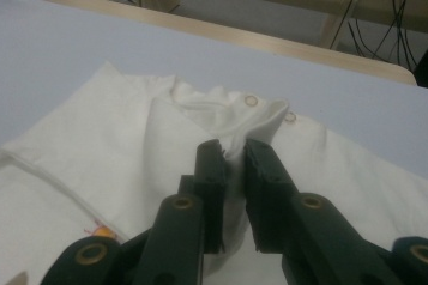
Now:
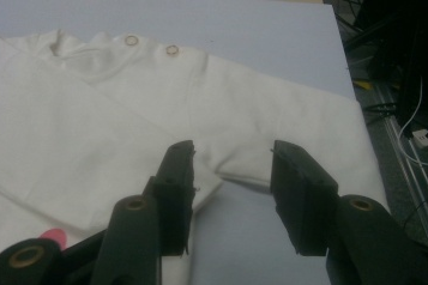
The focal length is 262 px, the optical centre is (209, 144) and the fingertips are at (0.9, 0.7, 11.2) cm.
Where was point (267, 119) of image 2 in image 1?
[398, 213]
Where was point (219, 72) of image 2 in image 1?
[340, 150]
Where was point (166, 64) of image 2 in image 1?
[284, 130]
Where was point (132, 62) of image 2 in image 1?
[251, 123]
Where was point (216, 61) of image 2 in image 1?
[335, 137]
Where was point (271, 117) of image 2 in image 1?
[402, 213]
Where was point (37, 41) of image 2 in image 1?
[156, 83]
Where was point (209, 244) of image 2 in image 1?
out of view
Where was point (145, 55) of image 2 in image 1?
[264, 118]
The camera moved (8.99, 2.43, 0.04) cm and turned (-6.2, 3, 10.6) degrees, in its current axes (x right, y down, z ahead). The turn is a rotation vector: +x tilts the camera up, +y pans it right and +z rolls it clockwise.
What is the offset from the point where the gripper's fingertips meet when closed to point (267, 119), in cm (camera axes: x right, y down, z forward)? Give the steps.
Same point in image 1: (398, 213)
Lens distortion: small
Without the rotation = (398, 213) rotated by (6.2, -3, -10.6) degrees = (382, 149)
Parallax in x = 382 - 267 = 115 px
Pixels from centre = 382 - 209 = 173 px
Depth = (focal length * move right - pixels from centre * move ahead) / parallax = (262 * 8.99 - 173 * 0.04) / 115 = (2355.38 - 6.92) / 115 = 2348.46 / 115 = 20.4 cm
Right of the camera = (x - centre x) * depth / focal length = (267 - 209) * 20.4 / 262 = 4.5 cm
Down from the camera = (y - centre y) * depth / focal length = (119 - 144) * 20.4 / 262 = -1.9 cm
Offset = (right, down, depth) - fingertips = (4.5, -1.9, 20.4) - (0.9, 0.7, 11.2) = (3.6, -2.6, 9.2) cm
Between the fingers? no
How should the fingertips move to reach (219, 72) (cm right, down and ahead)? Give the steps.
Same point in image 1: (340, 150)
Lens distortion: small
Without the rotation = (340, 150) rotated by (6.2, -3, -10.6) degrees = (321, 99)
Parallax in x = 321 - 219 = 102 px
Pixels from centre = 321 - 209 = 112 px
Depth = (focal length * move right - pixels from centre * move ahead) / parallax = (262 * 8.99 - 112 * 0.04) / 102 = (2355.38 - 4.48) / 102 = 2350.9 / 102 = 23.0 cm
Right of the camera = (x - centre x) * depth / focal length = (219 - 209) * 23.0 / 262 = 0.9 cm
Down from the camera = (y - centre y) * depth / focal length = (72 - 144) * 23.0 / 262 = -6.3 cm
Offset = (right, down, depth) - fingertips = (0.9, -6.3, 23.0) - (0.9, 0.7, 11.2) = (0.0, -7.0, 11.8) cm
Between the fingers? no
